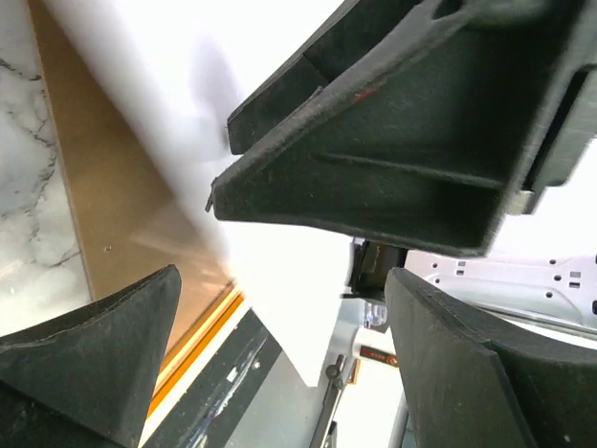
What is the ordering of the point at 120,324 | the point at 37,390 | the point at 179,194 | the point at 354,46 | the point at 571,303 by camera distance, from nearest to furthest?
the point at 37,390
the point at 120,324
the point at 354,46
the point at 179,194
the point at 571,303

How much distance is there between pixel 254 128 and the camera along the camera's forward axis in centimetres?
15.2

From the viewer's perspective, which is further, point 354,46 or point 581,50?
point 354,46

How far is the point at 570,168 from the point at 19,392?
0.135m

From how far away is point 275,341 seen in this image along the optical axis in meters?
0.476

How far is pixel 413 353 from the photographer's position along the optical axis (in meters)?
0.113

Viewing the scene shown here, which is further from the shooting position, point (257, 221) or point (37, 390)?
point (257, 221)

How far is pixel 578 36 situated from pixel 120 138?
0.210 metres

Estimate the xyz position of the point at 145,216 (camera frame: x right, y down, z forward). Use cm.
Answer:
(-9.8, -0.5, 24.1)

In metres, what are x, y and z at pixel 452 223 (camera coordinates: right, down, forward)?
(0.046, 0.000, 0.111)

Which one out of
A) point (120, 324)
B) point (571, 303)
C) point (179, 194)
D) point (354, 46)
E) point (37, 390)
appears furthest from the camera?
point (571, 303)

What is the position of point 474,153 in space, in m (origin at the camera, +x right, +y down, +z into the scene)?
(0.047, -0.019, 0.101)

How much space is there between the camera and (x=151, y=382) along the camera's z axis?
0.390 feet

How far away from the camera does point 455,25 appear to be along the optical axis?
77 mm

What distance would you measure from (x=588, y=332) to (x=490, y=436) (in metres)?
0.358

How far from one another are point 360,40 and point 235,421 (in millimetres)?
410

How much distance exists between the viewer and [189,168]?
0.269m

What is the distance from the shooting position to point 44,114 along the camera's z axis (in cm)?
17.5

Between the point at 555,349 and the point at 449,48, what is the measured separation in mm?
67

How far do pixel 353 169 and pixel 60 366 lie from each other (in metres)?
0.083

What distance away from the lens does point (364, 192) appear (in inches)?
4.34

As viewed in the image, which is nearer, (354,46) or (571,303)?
(354,46)

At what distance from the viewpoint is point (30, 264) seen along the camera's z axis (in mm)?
180
